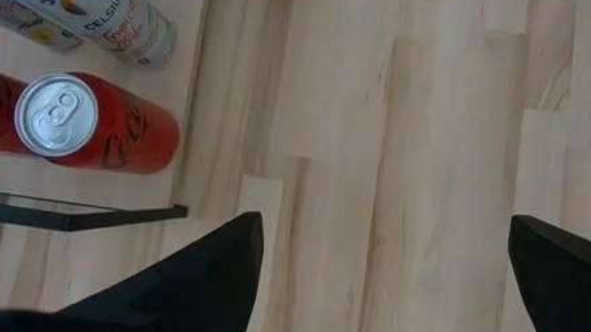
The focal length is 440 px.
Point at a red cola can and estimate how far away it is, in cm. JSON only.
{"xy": [88, 125], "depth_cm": 27.4}
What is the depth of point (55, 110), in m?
0.274
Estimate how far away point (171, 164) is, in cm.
39.0
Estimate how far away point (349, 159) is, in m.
0.440
